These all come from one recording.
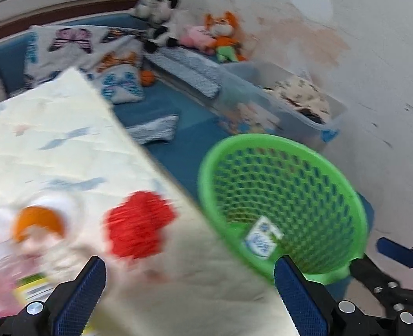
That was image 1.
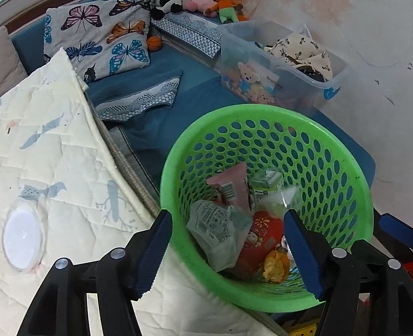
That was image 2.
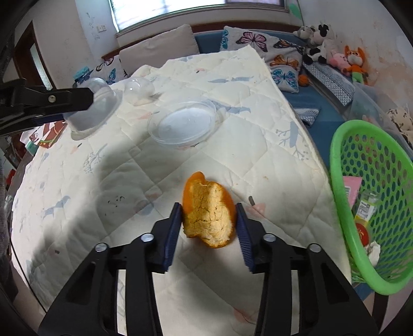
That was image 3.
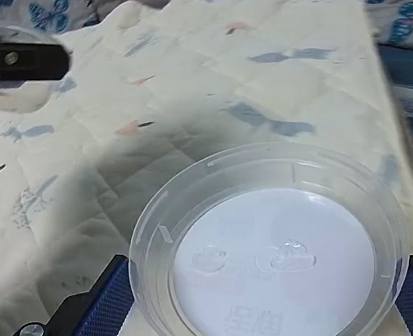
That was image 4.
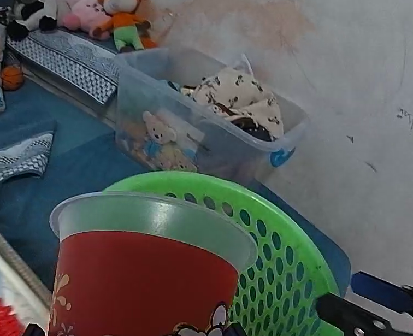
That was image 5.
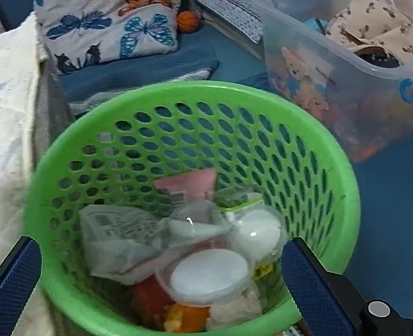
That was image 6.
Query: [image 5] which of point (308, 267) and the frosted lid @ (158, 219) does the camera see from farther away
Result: Point (308, 267).
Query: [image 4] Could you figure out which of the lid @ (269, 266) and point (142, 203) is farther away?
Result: Point (142, 203).
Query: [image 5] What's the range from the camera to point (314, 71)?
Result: 81.5 cm.
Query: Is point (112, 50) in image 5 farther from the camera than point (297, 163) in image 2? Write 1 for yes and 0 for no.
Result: 1
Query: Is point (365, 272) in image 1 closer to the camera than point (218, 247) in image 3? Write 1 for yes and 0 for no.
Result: 0
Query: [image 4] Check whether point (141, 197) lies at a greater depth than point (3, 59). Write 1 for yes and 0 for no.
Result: 1
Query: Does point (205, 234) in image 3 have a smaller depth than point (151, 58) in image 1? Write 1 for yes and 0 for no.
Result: 1
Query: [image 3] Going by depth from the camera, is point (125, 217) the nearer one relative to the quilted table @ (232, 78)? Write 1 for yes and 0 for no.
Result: 1
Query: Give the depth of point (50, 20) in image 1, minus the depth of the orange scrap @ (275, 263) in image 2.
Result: 71.6 cm.
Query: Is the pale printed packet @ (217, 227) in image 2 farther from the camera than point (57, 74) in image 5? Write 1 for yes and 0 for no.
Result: 0
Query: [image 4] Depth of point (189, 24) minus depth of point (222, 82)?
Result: 11.6 cm.
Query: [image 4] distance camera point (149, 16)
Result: 52.7 cm.
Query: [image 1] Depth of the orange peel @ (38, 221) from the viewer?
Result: 18.8 cm.
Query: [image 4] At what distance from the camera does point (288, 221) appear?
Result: 13.3 cm.
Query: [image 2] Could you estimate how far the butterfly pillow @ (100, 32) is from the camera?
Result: 74.3 cm.
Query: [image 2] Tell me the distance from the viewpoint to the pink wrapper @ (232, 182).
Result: 35.3 cm.
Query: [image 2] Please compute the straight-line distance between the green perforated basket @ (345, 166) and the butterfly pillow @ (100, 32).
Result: 109.4 cm.
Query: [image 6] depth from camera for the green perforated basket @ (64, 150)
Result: 28.1 cm.
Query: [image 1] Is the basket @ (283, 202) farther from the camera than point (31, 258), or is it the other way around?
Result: The basket @ (283, 202).
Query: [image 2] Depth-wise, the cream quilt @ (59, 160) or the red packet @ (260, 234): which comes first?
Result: The cream quilt.
